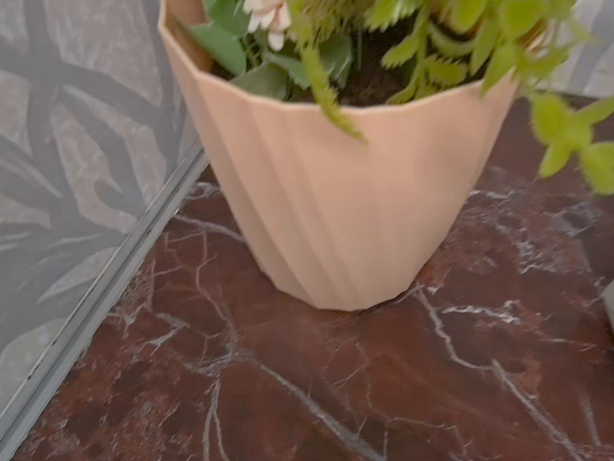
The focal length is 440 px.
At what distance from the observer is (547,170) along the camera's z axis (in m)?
0.14

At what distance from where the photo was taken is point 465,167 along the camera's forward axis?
0.22m

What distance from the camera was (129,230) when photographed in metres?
0.45

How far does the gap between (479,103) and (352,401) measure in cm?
19.0

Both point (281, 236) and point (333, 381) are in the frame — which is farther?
point (333, 381)

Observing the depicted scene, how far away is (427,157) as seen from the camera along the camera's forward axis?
201 mm

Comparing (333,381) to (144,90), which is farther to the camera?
(144,90)

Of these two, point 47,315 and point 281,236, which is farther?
point 47,315

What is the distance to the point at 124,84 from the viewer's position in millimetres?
413

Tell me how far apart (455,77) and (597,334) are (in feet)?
0.77

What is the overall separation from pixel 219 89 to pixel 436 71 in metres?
0.09

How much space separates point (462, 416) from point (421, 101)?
200 mm

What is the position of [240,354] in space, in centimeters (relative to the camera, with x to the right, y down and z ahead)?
(-4.8, 8.5, 31.2)

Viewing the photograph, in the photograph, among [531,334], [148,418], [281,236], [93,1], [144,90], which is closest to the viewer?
[281,236]

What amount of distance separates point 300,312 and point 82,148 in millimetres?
227

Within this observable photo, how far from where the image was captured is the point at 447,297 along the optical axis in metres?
0.34

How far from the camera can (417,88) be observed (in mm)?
191

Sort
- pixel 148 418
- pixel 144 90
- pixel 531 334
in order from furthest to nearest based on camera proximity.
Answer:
pixel 144 90 → pixel 531 334 → pixel 148 418

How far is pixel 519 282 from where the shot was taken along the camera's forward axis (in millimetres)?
341

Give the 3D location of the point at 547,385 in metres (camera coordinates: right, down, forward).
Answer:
(0.164, 0.099, 0.289)

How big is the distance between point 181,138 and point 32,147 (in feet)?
0.62

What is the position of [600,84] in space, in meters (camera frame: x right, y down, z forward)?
(0.328, -0.151, 0.506)

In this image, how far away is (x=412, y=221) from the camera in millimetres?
241
